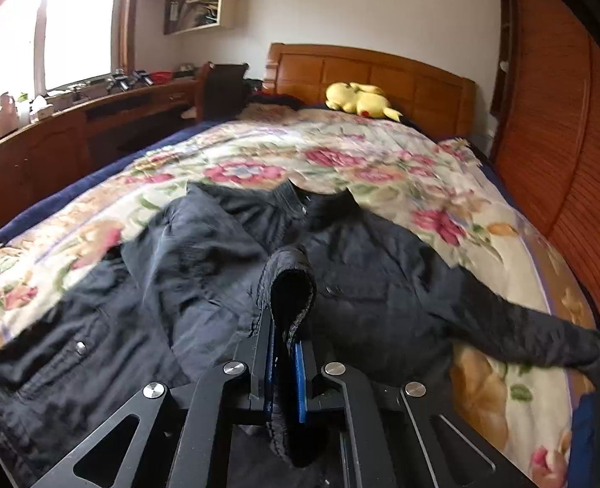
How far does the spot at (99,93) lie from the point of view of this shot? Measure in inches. 42.3in
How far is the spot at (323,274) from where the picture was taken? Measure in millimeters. 398mm
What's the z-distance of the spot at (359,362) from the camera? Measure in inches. 10.6in
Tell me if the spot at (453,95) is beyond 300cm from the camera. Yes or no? no
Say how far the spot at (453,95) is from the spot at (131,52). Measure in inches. 86.2in
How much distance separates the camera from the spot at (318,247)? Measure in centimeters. 45.0cm
